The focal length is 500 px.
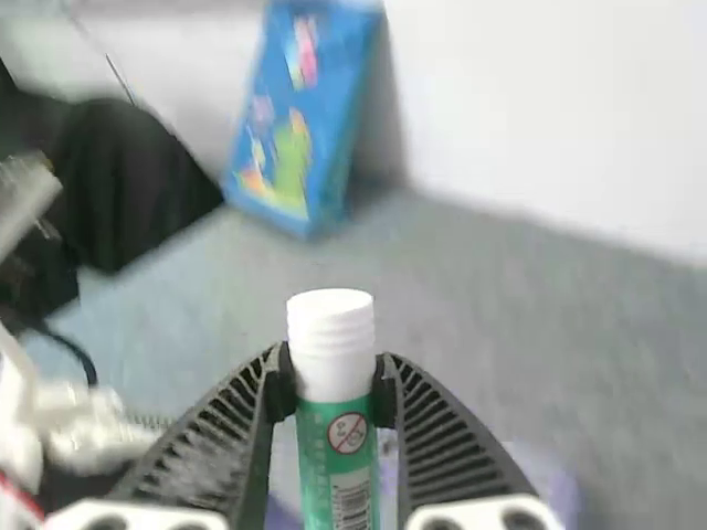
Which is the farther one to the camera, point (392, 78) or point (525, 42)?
point (392, 78)

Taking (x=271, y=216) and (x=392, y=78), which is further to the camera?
(x=271, y=216)

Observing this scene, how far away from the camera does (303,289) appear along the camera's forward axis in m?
0.55

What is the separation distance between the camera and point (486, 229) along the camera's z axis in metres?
0.57

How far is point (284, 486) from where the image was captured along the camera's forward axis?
14.48 inches

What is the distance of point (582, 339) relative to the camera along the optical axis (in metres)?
0.42

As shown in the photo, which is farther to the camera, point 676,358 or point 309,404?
point 676,358

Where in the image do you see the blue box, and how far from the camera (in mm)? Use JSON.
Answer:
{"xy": [304, 123], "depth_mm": 692}

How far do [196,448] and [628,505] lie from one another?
1.052 ft

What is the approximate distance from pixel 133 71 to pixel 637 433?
1.42 meters

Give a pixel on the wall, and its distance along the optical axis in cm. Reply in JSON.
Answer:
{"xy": [552, 99], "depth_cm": 49.2}

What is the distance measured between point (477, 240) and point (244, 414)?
488 millimetres

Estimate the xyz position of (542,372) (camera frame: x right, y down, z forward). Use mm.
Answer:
(143, 86, 403)

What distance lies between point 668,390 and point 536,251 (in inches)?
7.63

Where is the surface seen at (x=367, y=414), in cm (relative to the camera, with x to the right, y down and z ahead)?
(0.1, 3.7, 12.3)

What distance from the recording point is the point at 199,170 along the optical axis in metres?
0.99

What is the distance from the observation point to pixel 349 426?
0.396 ft

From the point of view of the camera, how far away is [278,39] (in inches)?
28.83

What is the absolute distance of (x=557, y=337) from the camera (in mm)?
428
